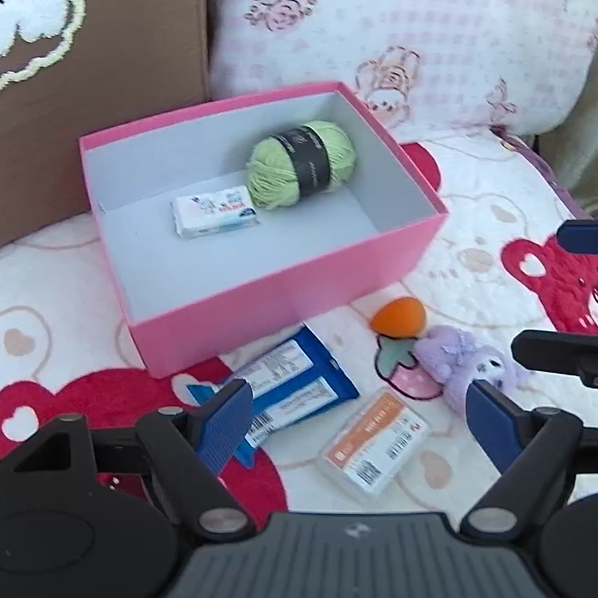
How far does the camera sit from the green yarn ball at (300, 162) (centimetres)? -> 44.7 cm
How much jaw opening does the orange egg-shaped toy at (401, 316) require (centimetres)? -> 5.3 cm
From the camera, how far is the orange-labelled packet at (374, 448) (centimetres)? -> 35.1 cm
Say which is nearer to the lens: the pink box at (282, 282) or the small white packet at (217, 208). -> The pink box
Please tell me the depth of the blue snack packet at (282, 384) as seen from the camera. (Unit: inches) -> 14.9 in
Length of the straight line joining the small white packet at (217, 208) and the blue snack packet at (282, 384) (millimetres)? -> 192 mm
